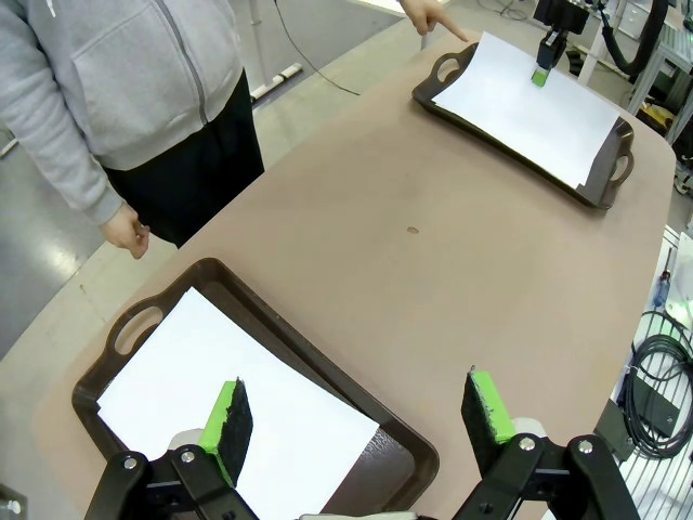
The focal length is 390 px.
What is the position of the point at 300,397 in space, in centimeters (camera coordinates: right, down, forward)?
(-5.1, 15.4, 43.2)

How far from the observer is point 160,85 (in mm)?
503

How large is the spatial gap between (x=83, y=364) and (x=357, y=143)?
1.767ft

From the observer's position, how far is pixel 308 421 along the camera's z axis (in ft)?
1.373

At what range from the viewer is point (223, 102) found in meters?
0.652

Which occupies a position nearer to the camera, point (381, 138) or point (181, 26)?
point (181, 26)

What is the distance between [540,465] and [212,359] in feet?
1.412

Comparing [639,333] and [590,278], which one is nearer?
[590,278]

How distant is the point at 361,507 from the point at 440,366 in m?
0.189

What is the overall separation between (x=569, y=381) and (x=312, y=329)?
33.7cm

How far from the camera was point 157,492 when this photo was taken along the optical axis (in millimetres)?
80

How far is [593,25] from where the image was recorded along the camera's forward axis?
2501 millimetres

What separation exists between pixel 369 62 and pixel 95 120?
2003 mm

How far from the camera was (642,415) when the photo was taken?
50.7 cm

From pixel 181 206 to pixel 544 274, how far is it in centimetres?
66.0

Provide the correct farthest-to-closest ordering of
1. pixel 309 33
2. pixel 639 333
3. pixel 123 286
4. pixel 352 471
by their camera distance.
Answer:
pixel 309 33, pixel 123 286, pixel 639 333, pixel 352 471

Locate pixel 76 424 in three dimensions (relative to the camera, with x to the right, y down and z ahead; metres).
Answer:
(-0.369, 0.220, 0.415)

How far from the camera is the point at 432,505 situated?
0.373 meters

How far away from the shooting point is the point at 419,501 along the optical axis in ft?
1.235

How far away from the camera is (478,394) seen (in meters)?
0.121

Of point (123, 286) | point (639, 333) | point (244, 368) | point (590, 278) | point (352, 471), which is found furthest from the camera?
point (123, 286)

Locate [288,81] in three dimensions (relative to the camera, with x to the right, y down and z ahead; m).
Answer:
(-0.325, -1.044, 2.074)
